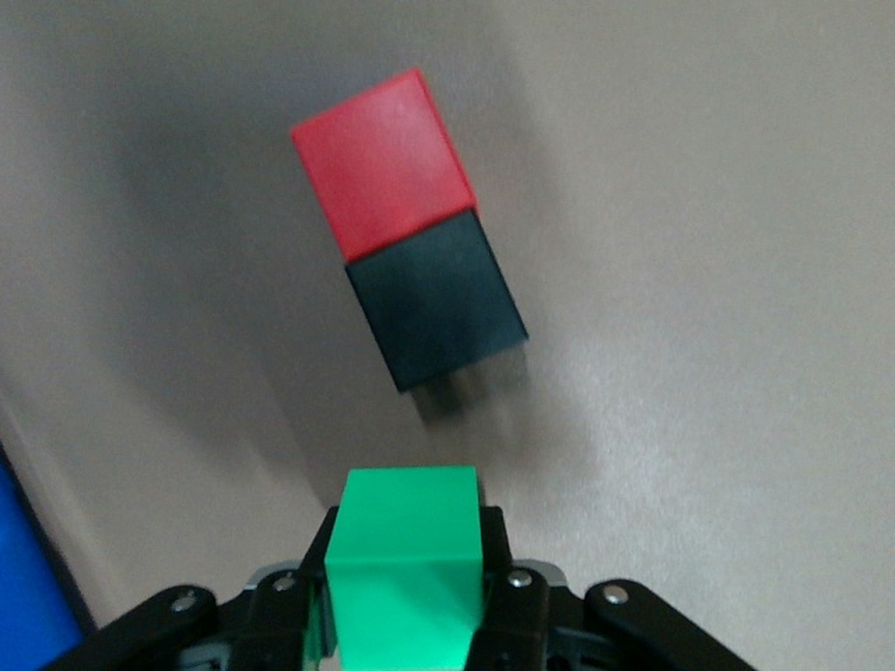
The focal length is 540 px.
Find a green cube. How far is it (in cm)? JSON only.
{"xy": [404, 587], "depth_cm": 11.7}
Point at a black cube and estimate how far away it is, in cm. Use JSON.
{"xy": [438, 306], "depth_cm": 12.7}
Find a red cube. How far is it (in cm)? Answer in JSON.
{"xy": [382, 162], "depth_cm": 12.2}
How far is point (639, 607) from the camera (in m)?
0.104
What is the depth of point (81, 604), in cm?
17.7
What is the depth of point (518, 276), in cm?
16.2
